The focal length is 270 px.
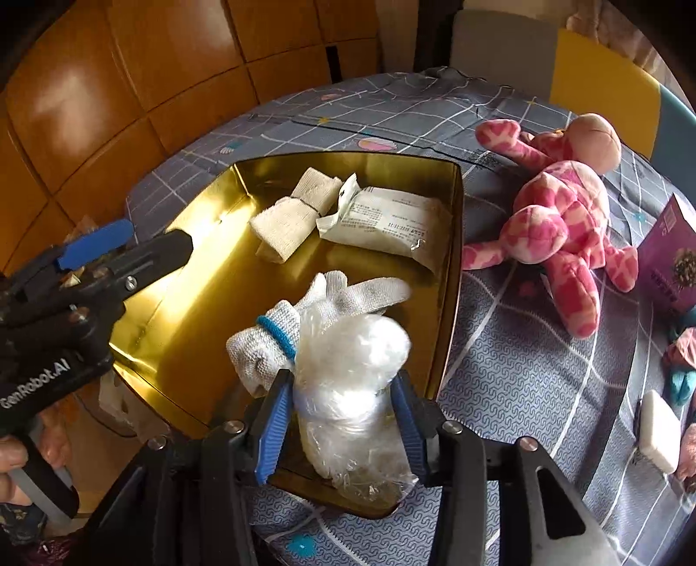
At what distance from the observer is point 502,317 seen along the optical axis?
179 millimetres

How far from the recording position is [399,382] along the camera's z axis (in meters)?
0.10

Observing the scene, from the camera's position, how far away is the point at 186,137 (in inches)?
25.20

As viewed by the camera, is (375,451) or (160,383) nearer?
(375,451)

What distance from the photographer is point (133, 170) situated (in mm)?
563

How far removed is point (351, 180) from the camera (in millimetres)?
243

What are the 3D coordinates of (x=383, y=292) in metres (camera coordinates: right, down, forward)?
(0.027, -0.007, 0.172)

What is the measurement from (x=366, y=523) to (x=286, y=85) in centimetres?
118.5

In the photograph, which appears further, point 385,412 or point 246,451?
point 385,412

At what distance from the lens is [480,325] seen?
0.18m

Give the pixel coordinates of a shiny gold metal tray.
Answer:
(453,243)

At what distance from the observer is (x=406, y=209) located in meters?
0.22

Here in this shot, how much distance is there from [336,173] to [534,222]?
21.3cm

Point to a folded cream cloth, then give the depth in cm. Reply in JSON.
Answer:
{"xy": [292, 213], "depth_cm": 23.2}

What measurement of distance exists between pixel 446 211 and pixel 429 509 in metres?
0.24

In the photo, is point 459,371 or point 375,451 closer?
point 375,451

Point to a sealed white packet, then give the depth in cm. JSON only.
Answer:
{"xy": [387, 221], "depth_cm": 20.7}

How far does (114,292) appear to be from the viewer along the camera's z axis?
0.07m

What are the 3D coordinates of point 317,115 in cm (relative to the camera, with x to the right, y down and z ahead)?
(-5.3, -40.6, 46.9)

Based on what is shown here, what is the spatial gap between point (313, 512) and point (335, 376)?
11.7 centimetres

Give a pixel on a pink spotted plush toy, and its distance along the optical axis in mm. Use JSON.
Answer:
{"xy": [561, 208], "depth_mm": 136}
